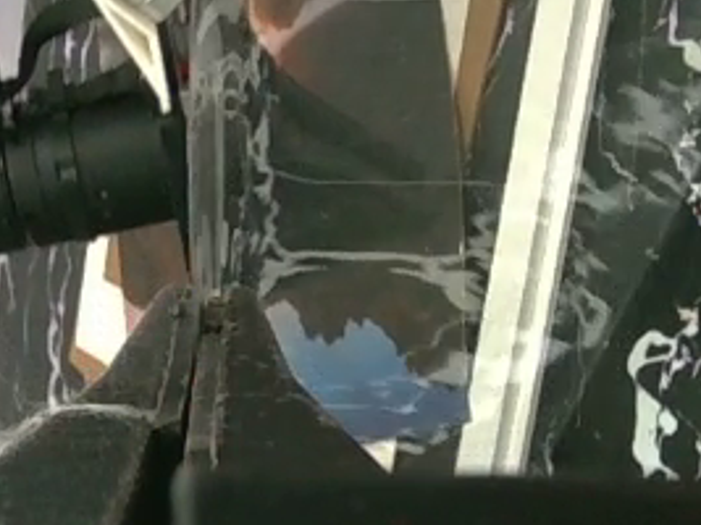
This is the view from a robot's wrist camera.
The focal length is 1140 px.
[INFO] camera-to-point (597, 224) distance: 43.0 centimetres
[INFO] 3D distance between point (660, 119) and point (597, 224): 4.6 centimetres
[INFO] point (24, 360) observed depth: 81.5 centimetres
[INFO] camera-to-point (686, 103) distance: 40.2 centimetres
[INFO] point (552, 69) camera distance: 41.5 centimetres
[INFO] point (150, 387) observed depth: 10.5 centimetres
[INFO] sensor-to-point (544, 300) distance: 42.7 centimetres
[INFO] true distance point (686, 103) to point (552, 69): 4.8 centimetres
